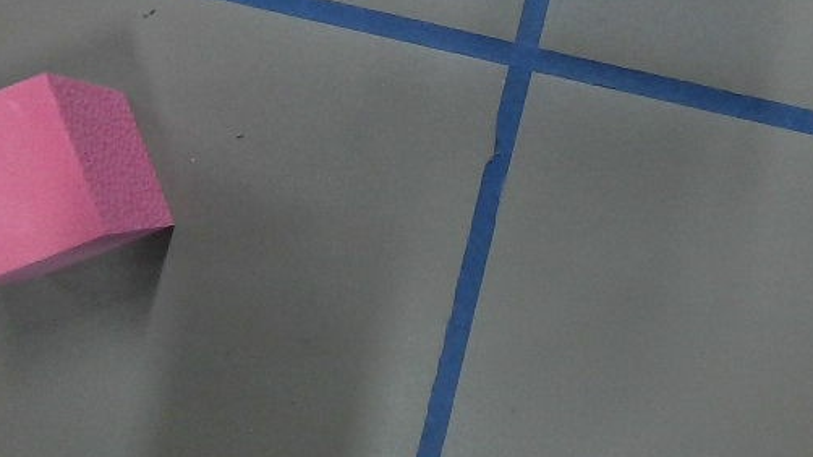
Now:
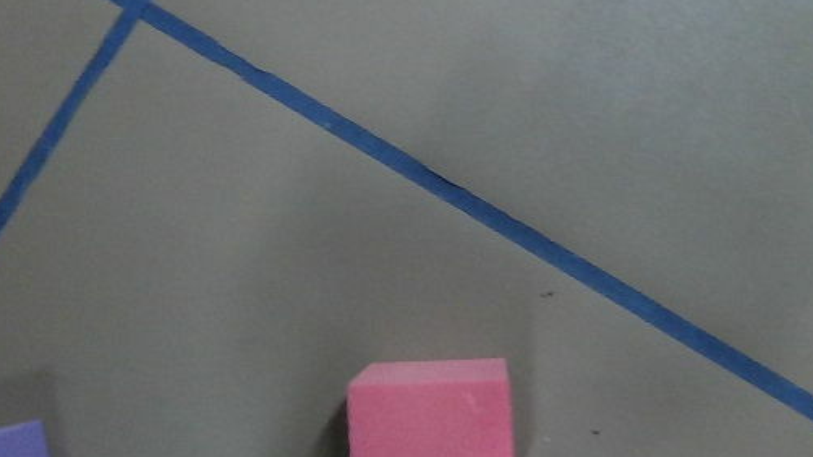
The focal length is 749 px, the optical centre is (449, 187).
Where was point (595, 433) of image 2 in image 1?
[238, 137]
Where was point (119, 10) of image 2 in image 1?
out of view
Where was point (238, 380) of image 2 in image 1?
out of view
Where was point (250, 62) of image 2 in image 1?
out of view
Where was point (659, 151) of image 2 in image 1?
out of view
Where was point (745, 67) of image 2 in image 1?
out of view
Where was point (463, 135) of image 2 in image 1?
out of view
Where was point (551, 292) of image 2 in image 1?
[150, 9]
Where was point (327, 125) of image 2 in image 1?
out of view
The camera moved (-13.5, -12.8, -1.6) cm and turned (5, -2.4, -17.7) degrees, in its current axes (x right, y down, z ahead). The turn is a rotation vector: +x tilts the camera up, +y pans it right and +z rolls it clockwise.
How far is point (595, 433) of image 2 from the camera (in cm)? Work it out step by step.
Same point in image 1: (238, 137)
Lens distortion: small
Corrected for the turn = (238, 137) rotated by (-5, 2.4, 17.7) degrees = (287, 146)
Parallax in x = 287 - 595 = -308 px
Pixels from centre = 287 - 449 = -162 px
Depth = (focal length * move right - pixels from centre * move ahead) / parallax = (749 * (-13.5) - (-162) * (-1.6)) / (-308) = (-10111.5 - 259.2) / (-308) = -10370.7 / (-308) = 33.7 cm
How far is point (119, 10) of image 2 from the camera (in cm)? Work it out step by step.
Same point in image 1: out of view, so can't triangulate
Depth by eye ~ 36.7 cm
